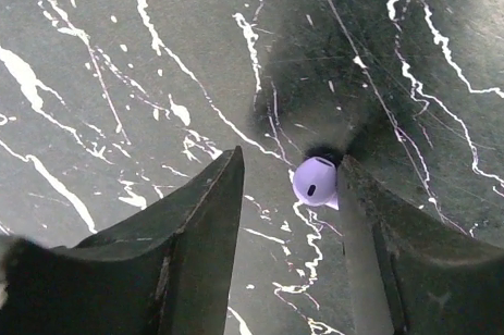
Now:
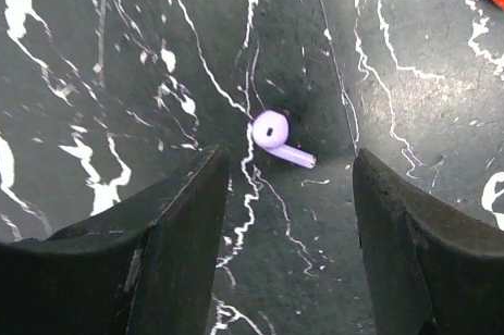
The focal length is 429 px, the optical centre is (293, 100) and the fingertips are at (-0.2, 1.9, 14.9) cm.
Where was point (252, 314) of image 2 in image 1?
[344, 330]
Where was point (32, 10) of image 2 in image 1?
[38, 81]
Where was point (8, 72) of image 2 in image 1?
[48, 139]
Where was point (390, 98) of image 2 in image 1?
[466, 129]
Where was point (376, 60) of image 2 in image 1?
[436, 85]
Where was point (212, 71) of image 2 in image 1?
[231, 120]
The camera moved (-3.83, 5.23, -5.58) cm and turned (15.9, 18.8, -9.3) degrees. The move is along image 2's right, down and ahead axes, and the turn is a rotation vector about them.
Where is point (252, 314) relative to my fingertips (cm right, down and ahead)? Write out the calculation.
In image 1: (344, 330)
Lens distortion: small
Without the rotation = (344, 330) rotated by (-15.9, -18.8, 9.3) degrees = (136, 522)
Parallax in y = 522 − 314 = 208 px
Pixels from centre = 522 − 100 = 422 px
Depth = (focal length × move down − pixels from centre × move ahead) / parallax = (429 × 5.23 − 422 × (-5.58)) / 208 = (2243.67 − (-2354.76)) / 208 = 4598.43 / 208 = 22.1 cm
Right of the camera = (x − centre x) × depth / focal length = (252 − 293) × 22.1 / 429 = -2.1 cm
Down from the camera = (y − centre y) × depth / focal length = (314 − 100) × 22.1 / 429 = 11.0 cm
Offset = (right, down, depth) − fingertips = (-2.1, 11.0, 22.1) − (-0.2, 1.9, 14.9) = (-1.9, 9.1, 7.2) cm
Between the fingers? no
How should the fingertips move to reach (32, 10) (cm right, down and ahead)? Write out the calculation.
In image 1: (38, 81)
Lens distortion: small
Without the rotation = (38, 81) rotated by (-15.9, -18.8, 9.3) degrees = (-217, 146)
Parallax in x = -217 − 32 = -249 px
Pixels from centre = -217 − 293 = -510 px
Depth = (focal length × move right − pixels from centre × move ahead) / parallax = (429 × (-3.83) − (-510) × (-5.58)) / (-249) = (-1643.07 − 2845.8) / (-249) = -4488.87 / (-249) = 18.0 cm
Right of the camera ≈ -11.1 cm
Down from the camera ≈ -3.9 cm
Offset = (right, down, depth) − fingertips = (-11.1, -3.9, 18.0) − (-0.2, 1.9, 14.9) = (-10.9, -5.8, 3.1) cm
Between the fingers? no
